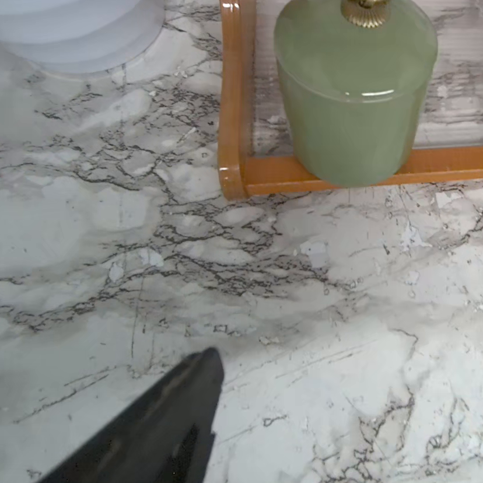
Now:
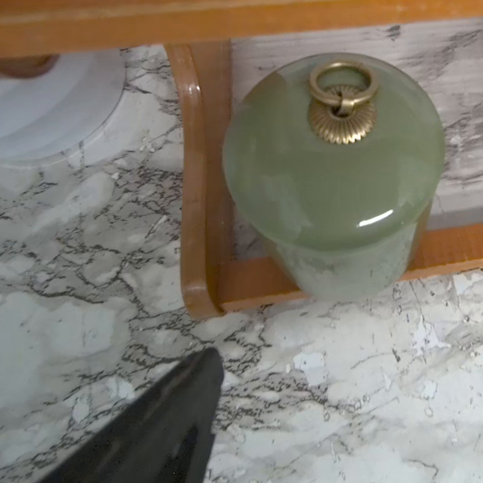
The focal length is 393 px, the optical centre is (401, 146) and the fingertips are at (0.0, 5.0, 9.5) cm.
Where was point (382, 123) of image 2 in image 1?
[392, 22]
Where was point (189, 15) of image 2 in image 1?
out of view
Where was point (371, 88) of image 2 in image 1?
out of view
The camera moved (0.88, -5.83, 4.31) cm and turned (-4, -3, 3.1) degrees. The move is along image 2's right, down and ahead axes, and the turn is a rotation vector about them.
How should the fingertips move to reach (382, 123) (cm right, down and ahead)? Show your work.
Match in image 1: (392, 22)
Lens distortion: small
Corrected for the turn = (392, 22) rotated by (4, 3, -3.1) degrees = (405, -9)
Disparity in y = -9 - 123 = -132 px
Pixels from centre = -9 - 146 = -155 px
Depth = (focal length × move down - pixels from centre × move ahead) / disparity = (393 × (-5.83) - (-155) × 4.31) / (-132) = (-2291.19 - (-668.05)) / (-132) = -1623.14 / (-132) = 12.3 cm
Right of the camera = (x - centre x) × depth / focal length = (382 - 401) × 12.3 / 393 = -0.6 cm
Down from the camera = (y - centre y) × depth / focal length = (123 - 146) × 12.3 / 393 = -0.7 cm
Offset = (right, down, depth) - fingertips = (-0.6, -0.7, 12.3) - (0.0, 5.0, 9.5) = (-0.6, -5.7, 2.8) cm
Between the fingers? no
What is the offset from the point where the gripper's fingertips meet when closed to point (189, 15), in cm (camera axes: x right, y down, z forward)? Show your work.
Match in image 1: out of view, so can't triangulate
Depth by eye ≈ 7.6 cm
Right of the camera = (x - centre x) × depth / focal length = (189 - 401) × 7.6 / 393 = -4.1 cm
Down from the camera = (y - centre y) × depth / focal length = (15 - 146) × 7.6 / 393 = -2.5 cm
Offset = (right, down, depth) - fingertips = (-4.1, -2.5, 7.6) - (0.0, 5.0, 9.5) = (-4.1, -7.5, -1.9) cm
Between the fingers? no
